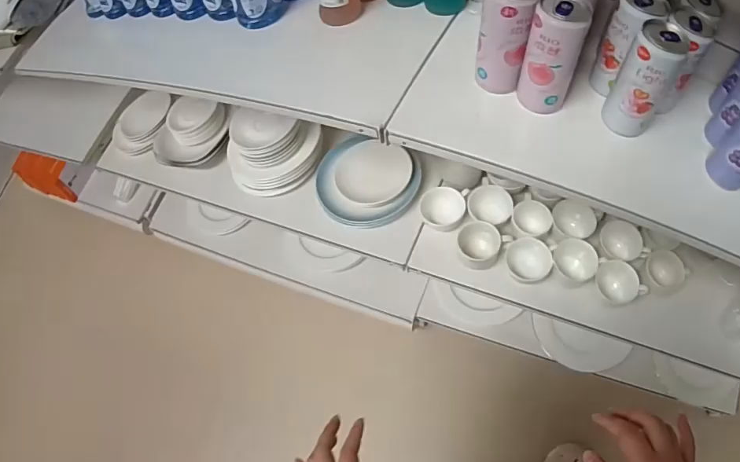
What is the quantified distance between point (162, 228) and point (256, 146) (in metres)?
0.662

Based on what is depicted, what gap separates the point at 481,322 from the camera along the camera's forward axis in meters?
1.151

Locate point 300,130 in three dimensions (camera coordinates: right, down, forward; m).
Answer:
(-0.143, -0.198, 0.948)

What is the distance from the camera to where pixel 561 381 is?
1.117m

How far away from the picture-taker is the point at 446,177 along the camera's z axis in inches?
36.25

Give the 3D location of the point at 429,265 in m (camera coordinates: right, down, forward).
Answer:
(0.110, 0.064, 0.890)

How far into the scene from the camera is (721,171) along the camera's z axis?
456 mm

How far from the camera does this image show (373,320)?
4.065 feet

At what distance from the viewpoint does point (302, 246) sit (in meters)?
1.204

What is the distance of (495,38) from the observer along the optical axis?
48.2 centimetres

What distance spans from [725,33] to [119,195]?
1641 millimetres

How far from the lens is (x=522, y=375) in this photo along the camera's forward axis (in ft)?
3.775

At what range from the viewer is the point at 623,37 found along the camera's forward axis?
0.454 m

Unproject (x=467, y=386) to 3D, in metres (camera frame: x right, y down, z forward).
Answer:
(0.242, 0.397, 1.183)
